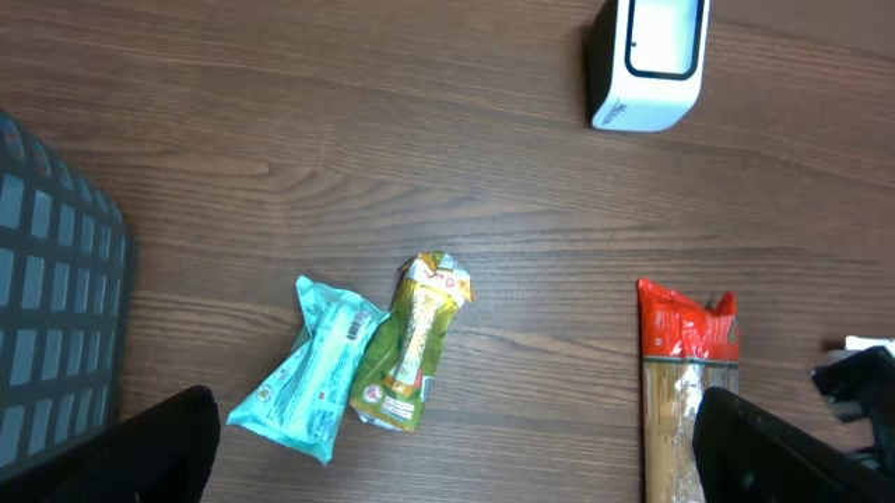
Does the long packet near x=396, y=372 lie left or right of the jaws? Left
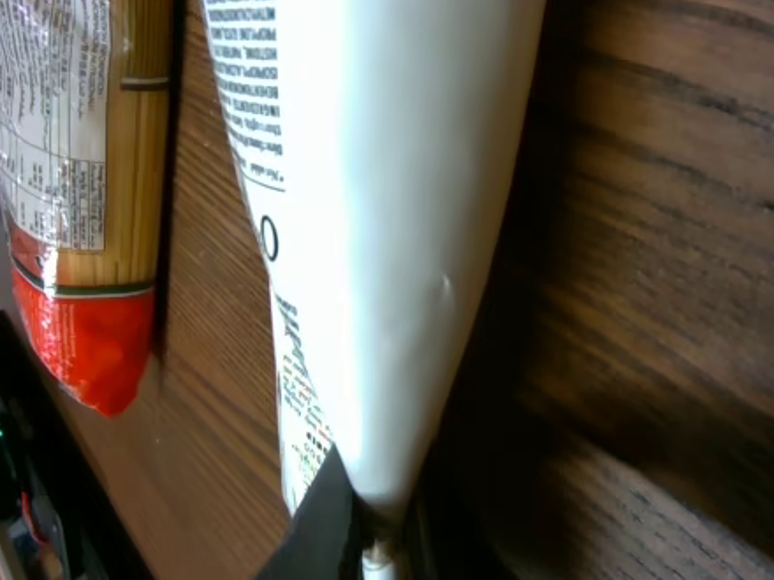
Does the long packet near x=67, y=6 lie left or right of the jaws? Left
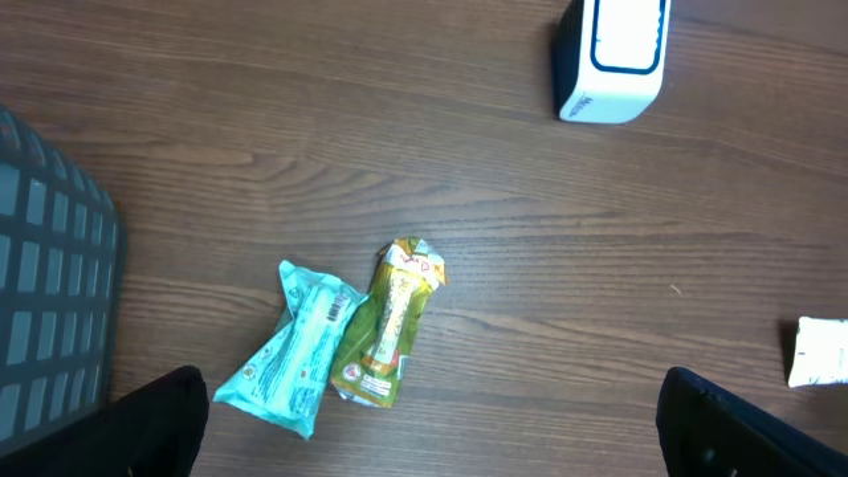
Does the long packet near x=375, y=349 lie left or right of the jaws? Left
